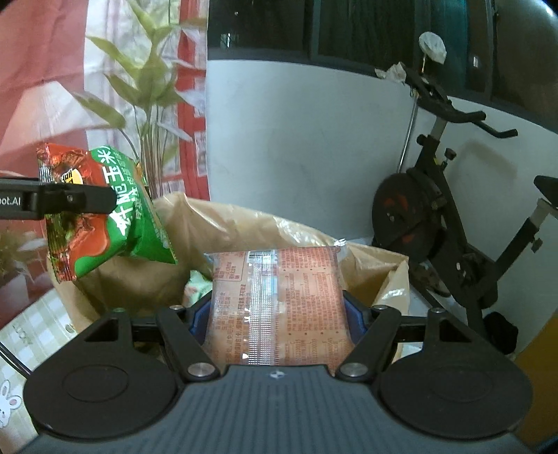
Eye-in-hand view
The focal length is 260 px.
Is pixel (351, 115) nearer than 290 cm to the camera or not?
Yes
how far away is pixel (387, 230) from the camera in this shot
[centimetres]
Roughly 129.0 cm.
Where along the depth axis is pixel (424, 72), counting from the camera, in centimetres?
Looks like 114.8 cm.
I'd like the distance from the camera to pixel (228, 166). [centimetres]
The camera is 110.9 cm from pixel (228, 166).
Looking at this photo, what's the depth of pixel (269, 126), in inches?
Its depth is about 42.6 in.
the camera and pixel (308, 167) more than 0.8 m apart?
Yes
